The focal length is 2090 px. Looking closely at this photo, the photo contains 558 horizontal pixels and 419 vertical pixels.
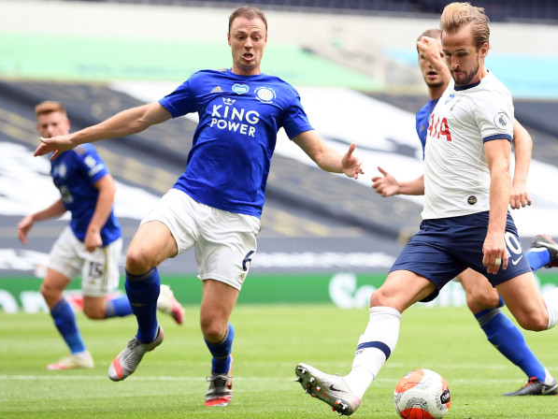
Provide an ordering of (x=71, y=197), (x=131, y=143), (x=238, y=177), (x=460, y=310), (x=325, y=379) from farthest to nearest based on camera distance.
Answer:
(x=131, y=143) → (x=460, y=310) → (x=71, y=197) → (x=238, y=177) → (x=325, y=379)

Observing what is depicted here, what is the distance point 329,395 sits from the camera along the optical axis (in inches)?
377

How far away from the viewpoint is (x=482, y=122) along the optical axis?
1053 cm

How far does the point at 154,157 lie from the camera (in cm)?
5301

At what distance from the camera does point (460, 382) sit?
15734mm

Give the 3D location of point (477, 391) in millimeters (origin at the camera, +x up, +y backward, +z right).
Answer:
(-1262, -14460, 1375)

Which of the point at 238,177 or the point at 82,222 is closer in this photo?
the point at 238,177

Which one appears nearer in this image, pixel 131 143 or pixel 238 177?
pixel 238 177

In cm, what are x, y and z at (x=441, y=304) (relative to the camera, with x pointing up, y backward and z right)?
(-203, -4452, 347)

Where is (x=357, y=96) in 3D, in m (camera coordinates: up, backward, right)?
(3.20, -59.26, 2.23)

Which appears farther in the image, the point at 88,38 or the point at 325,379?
the point at 88,38

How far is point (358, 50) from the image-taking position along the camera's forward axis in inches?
2364

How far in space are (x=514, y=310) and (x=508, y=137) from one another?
1.07 meters

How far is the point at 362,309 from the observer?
4183 centimetres

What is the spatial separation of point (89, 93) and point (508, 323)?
40.6 metres

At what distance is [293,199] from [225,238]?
39.9 m

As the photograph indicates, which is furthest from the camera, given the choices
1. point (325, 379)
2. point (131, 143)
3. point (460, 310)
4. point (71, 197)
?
point (131, 143)

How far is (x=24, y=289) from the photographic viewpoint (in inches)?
1495

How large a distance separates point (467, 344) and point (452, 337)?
92.9 inches

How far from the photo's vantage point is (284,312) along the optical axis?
1483 inches

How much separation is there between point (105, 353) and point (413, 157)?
116 ft

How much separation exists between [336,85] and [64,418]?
48.1 m

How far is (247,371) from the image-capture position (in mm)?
18380
